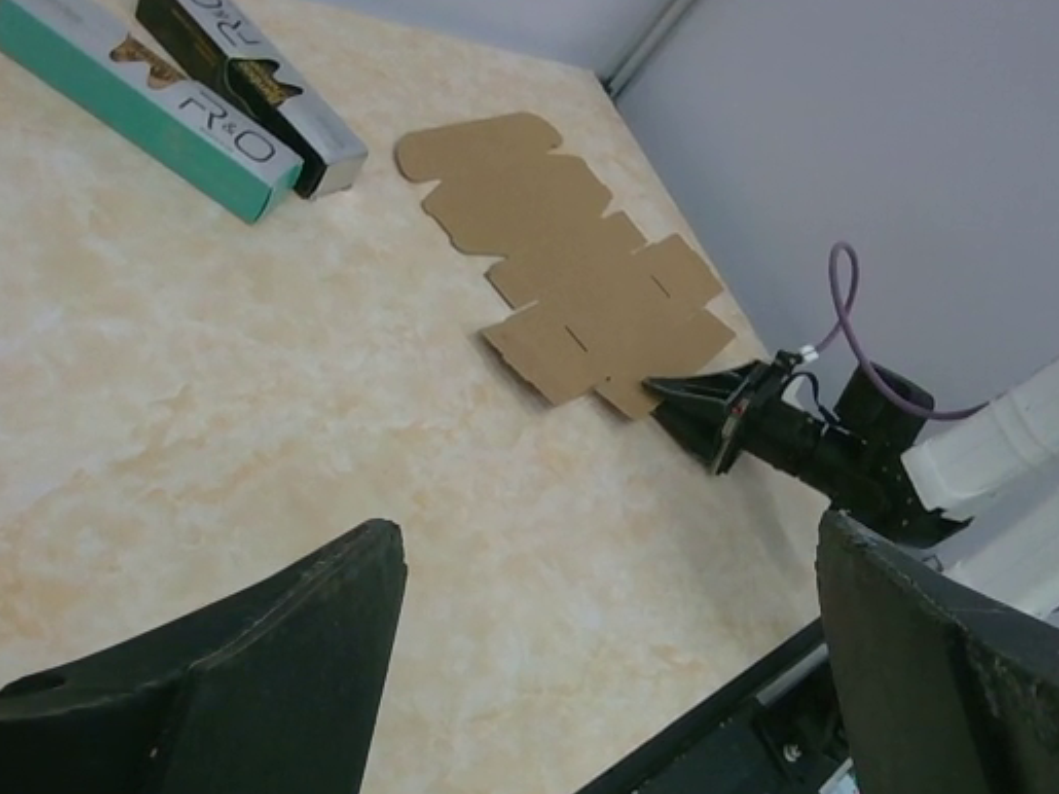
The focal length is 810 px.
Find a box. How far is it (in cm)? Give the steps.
Pixel: (48, 27)
Endpoints: (118, 130), (165, 62)
Span in the image = √((165 − 118)² + (130 − 62)²) = 83 px
Real span ≈ 5.5 cm
Distance from the camera = focal length × real span / span in the image = 810 × 5.5 / 83 = 53.7 cm
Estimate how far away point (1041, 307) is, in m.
0.793
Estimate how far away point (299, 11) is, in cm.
71.6
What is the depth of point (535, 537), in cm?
57.4
